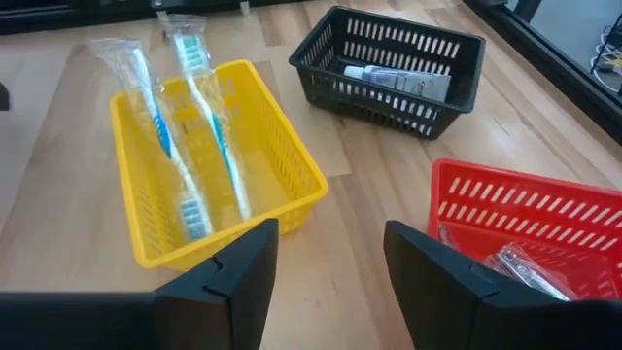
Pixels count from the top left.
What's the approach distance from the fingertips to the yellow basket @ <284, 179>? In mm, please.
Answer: 141 mm
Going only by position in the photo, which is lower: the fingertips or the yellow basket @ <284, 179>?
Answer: the fingertips
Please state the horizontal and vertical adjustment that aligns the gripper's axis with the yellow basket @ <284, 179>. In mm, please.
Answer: left: 30 mm and down: 35 mm
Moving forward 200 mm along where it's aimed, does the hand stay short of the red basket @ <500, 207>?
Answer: no
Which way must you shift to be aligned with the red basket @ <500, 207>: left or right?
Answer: right
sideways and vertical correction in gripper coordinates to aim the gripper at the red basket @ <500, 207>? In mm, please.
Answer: right: 122 mm and down: 41 mm
